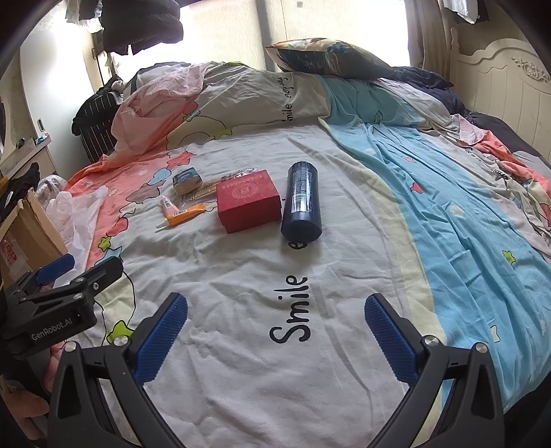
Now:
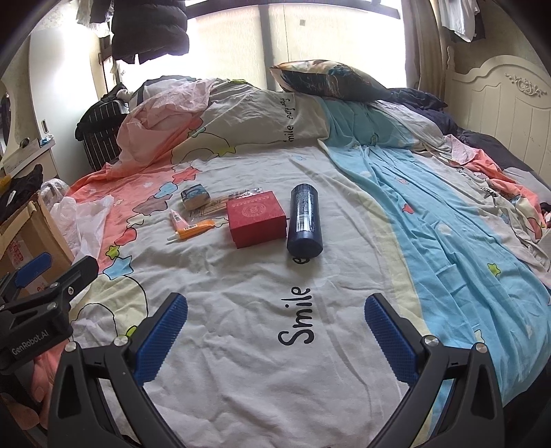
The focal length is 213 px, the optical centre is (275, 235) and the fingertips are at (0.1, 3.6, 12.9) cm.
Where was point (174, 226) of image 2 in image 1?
[164, 213]
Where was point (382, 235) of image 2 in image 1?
[389, 217]
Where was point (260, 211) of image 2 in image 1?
[251, 191]
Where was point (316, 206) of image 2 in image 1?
[315, 185]
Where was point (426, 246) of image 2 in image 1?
[438, 229]
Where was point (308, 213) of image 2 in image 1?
[305, 192]
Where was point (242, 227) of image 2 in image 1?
[231, 209]
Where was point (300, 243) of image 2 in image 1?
[296, 225]
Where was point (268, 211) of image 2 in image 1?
[260, 191]
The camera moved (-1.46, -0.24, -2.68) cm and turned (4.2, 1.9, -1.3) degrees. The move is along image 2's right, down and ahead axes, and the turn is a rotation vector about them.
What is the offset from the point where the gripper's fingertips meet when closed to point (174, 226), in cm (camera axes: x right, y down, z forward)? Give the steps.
In image 1: (164, 213)
Lens distortion: too large to triangulate
Estimated depth ≈ 32.5 cm
Right of the camera ≈ -17.0 cm
Down from the camera ≈ -1.5 cm
From the fingertips = (right, down, depth) - fingertips = (-17.0, -1.5, 32.5) - (0.1, 3.6, 12.9) = (-17.1, -5.1, 19.6) cm
Between the fingers? no
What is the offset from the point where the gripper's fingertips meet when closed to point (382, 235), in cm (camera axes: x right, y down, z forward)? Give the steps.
In image 1: (389, 217)
Lens distortion: too large to triangulate
Estimated depth ≈ 26.1 cm
Right of the camera ≈ 14.4 cm
Down from the camera ≈ 0.0 cm
From the fingertips = (right, down, depth) - fingertips = (14.4, 0.0, 26.1) - (0.1, 3.6, 12.9) = (14.3, -3.6, 13.2) cm
Between the fingers? no
